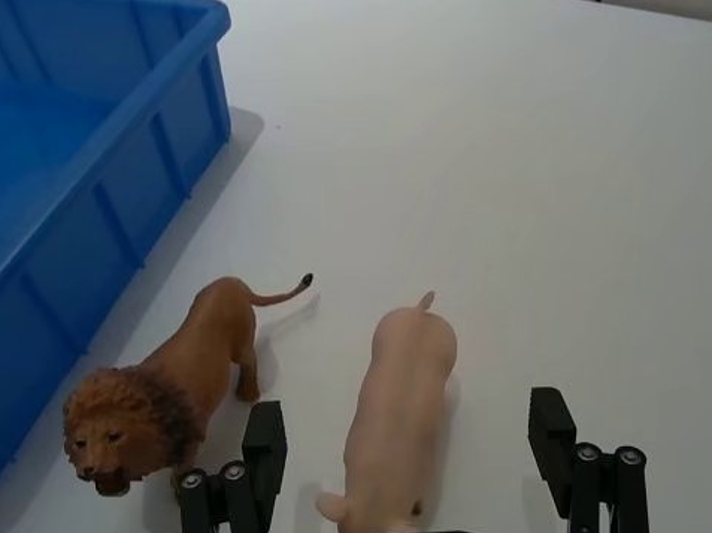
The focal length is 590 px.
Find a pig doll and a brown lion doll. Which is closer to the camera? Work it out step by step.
Pig doll: at (400, 409), depth ≈ 18.5 cm
Brown lion doll: at (135, 418), depth ≈ 15.4 cm
Compare the depths: 15.4 < 18.5
Closer: brown lion doll
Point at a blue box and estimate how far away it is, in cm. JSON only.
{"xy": [72, 118], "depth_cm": 33.2}
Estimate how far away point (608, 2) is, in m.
0.451
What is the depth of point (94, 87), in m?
0.337
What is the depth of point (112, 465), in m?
0.147
